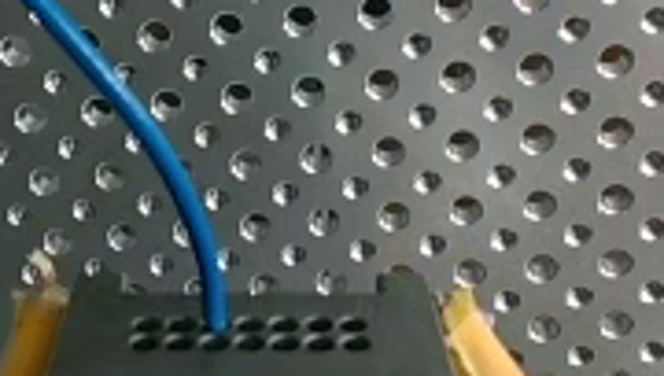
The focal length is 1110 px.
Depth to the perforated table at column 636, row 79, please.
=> about 11.9 inches
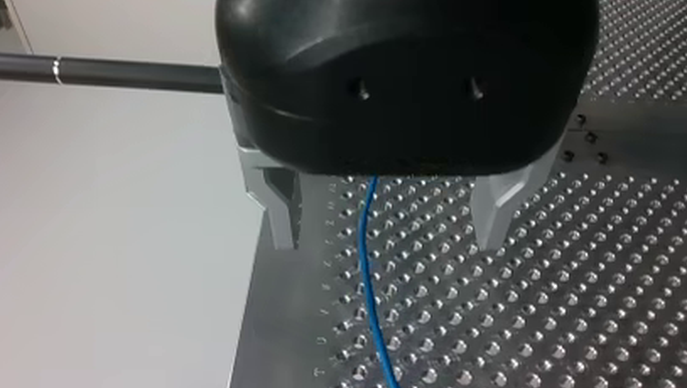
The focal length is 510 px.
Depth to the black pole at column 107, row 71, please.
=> about 22.5 inches
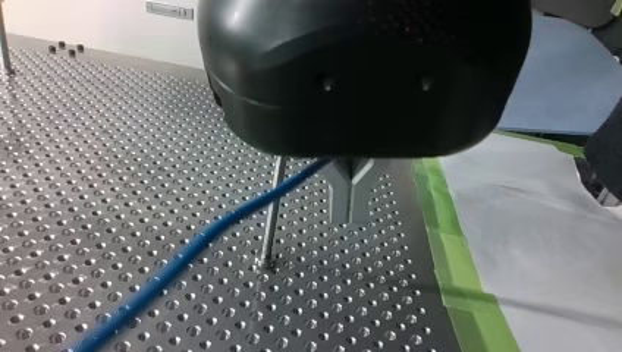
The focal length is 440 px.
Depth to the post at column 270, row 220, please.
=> about 13.8 inches
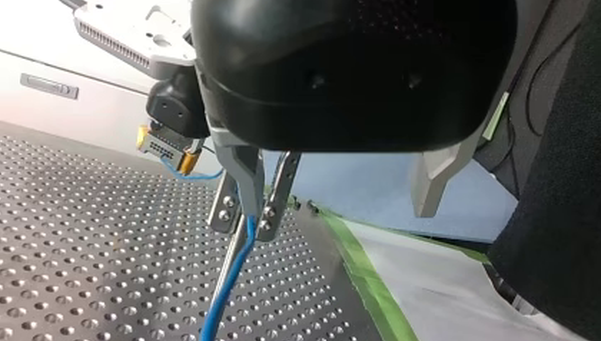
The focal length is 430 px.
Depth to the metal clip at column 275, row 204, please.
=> about 7.9 inches
